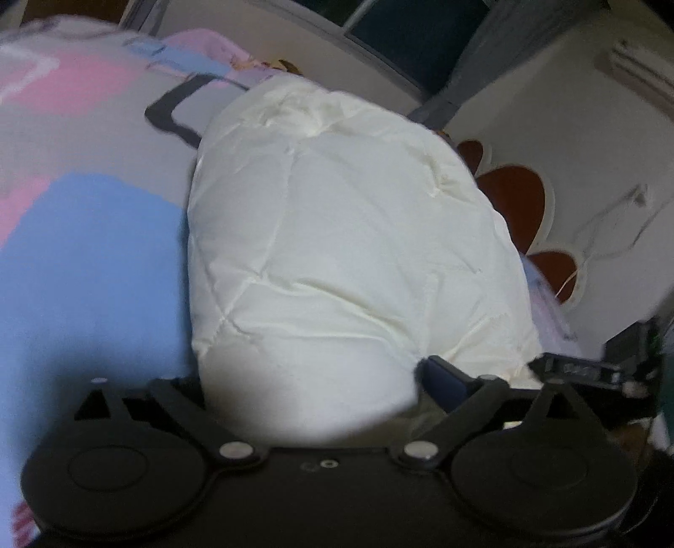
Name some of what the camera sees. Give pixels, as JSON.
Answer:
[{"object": "puffy cream-white quilted jacket", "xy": [349, 236]}]

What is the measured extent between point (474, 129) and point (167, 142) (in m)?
2.21

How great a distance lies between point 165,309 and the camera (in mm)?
154

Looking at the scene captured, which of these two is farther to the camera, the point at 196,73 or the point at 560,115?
the point at 560,115

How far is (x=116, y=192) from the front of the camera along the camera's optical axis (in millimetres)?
165

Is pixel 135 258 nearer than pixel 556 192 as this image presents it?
Yes

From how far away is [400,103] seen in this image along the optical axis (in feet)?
5.64

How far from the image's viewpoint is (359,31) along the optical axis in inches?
52.91

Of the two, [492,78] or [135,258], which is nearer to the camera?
[135,258]

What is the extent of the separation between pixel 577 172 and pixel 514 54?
3.009 ft

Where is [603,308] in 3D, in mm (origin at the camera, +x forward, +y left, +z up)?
(1019, -1213, -104)

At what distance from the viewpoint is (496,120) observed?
1.76 metres

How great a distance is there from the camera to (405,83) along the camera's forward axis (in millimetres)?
1622

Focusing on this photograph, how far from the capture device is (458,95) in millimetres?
1625

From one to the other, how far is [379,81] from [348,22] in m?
0.43

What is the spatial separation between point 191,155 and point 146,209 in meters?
0.08

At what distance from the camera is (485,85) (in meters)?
1.58

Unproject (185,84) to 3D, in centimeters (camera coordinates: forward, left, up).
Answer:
(30.4, 19.0, 25.5)
